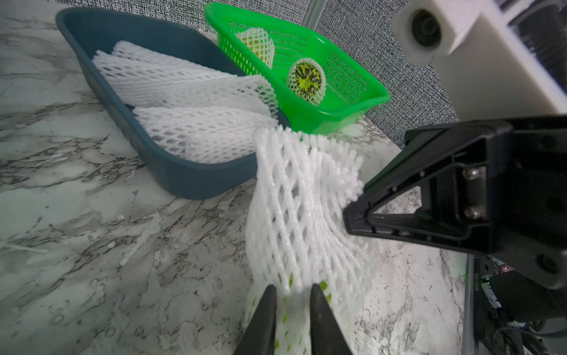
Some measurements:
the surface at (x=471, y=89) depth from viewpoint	11cm
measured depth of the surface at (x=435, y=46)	10cm
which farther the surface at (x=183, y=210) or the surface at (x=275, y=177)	The surface at (x=183, y=210)
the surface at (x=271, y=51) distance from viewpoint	34cm
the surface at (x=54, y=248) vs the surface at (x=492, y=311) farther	The surface at (x=492, y=311)
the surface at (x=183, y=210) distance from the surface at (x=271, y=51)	29cm
